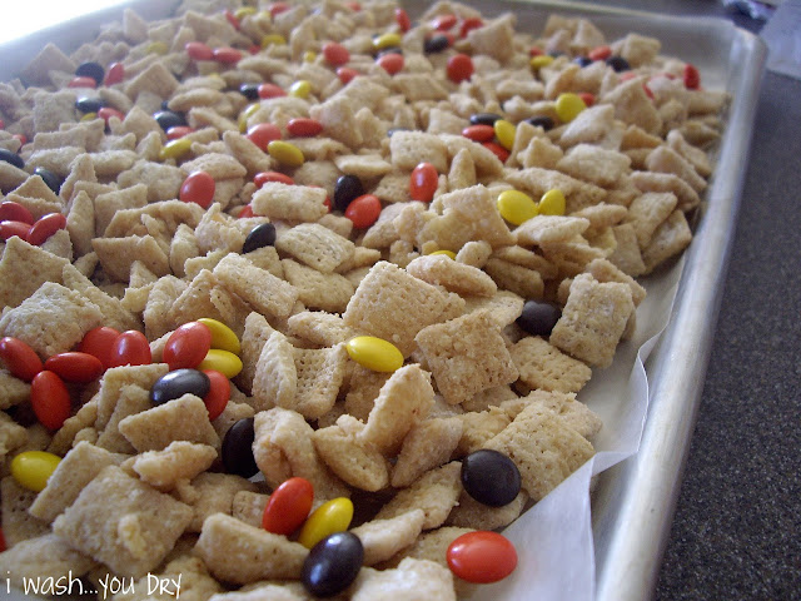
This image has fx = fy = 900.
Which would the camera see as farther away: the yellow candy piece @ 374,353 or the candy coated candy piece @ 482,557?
The yellow candy piece.

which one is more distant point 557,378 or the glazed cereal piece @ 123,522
Point 557,378.

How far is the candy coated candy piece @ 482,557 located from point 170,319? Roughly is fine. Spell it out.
Nine centimetres.

